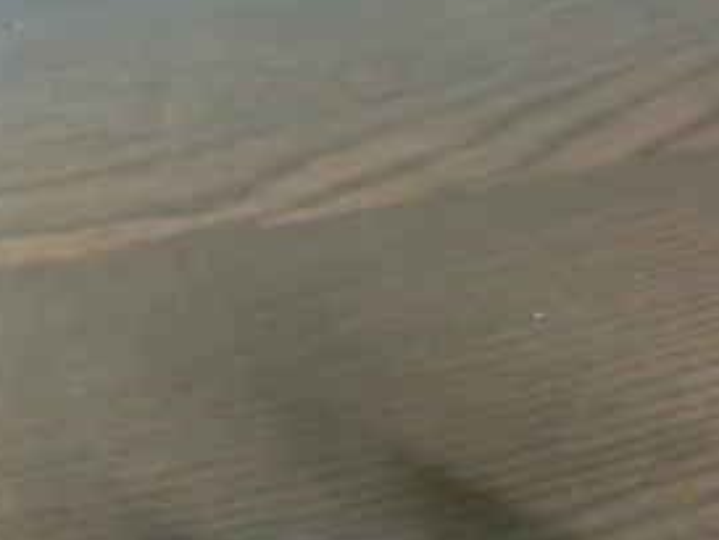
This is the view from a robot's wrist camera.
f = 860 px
Depth estimate for pixel (306, 275), please. Reply in plain English.
Answer:
The picture puts pixel (306, 275) at a depth of 0.296 m.
0.6 m — is pixel (388, 96) closer than that to the camera? (Y/N)
Answer:
Y
Compare the depth of pixel (359, 206) and pixel (306, 478). Which is farther? Reply in plain English.
Answer:
Out of pixel (359, 206) and pixel (306, 478), the one further from the camera is pixel (359, 206).
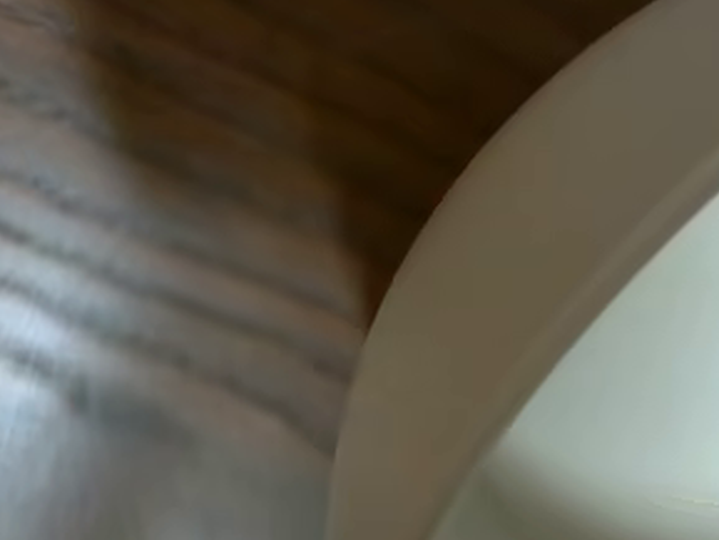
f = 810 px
Depth estimate for pixel (503, 21), please. Reply in plain English.
Answer:
The picture puts pixel (503, 21) at a depth of 0.137 m.
0.23 m — is pixel (225, 533) closer than that to the camera? (Y/N)
Answer:
Y
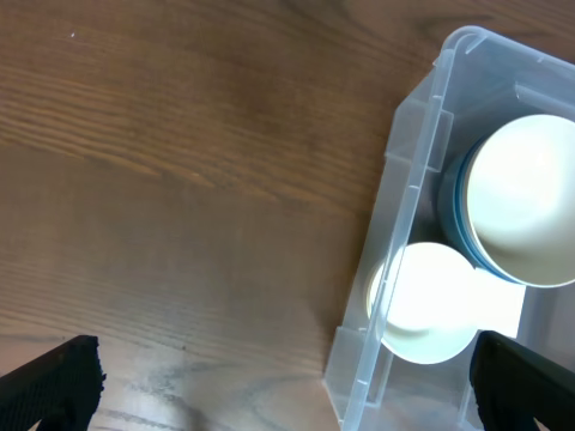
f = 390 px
Depth estimate for pixel (256, 389), please. Reply in plain English.
Answer:
The picture puts pixel (256, 389) at a depth of 0.423 m.
0.78 m — is pixel (573, 210) closer than that to the camera? (Y/N)
Answer:
Y
